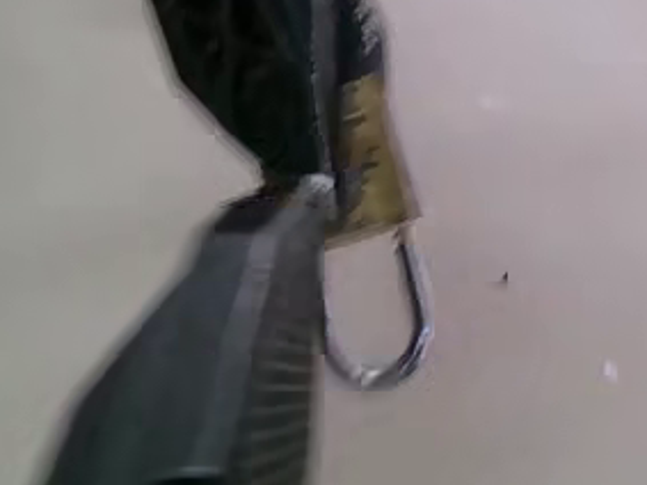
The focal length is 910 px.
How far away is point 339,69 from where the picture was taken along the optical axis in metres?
0.138

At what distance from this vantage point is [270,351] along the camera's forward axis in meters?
0.074

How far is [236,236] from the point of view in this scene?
0.270 feet

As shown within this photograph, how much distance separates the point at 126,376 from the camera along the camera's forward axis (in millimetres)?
70
